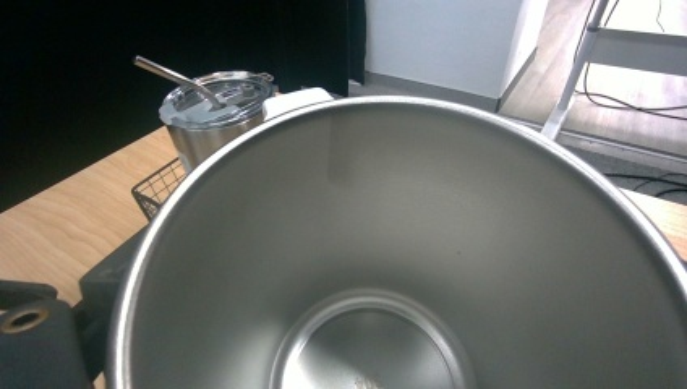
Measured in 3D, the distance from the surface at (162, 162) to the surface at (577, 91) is 212.1 centimeters.
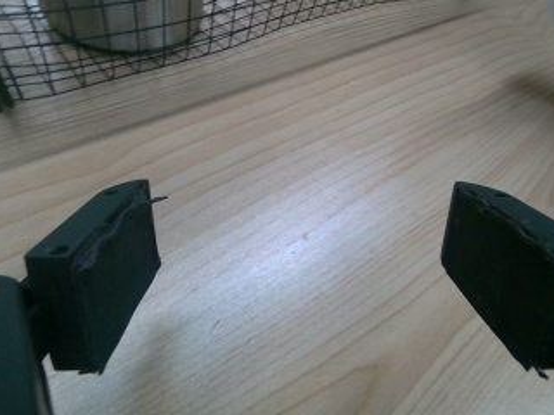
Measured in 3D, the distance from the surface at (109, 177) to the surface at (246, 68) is 10.2 centimeters.
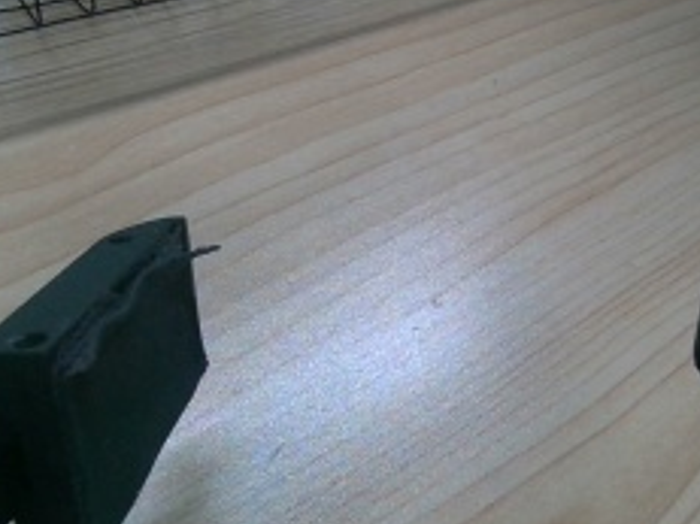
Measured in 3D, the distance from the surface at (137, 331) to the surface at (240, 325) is 5.6 centimeters.
